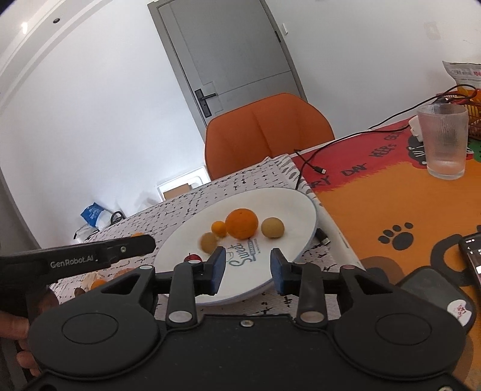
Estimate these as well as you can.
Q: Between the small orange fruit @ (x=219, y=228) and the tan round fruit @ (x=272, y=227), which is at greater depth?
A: The small orange fruit
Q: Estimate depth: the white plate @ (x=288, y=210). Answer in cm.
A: About 28.0cm
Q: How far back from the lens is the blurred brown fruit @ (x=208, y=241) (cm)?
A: About 28.8cm
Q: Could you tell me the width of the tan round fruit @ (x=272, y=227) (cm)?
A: About 2.8cm
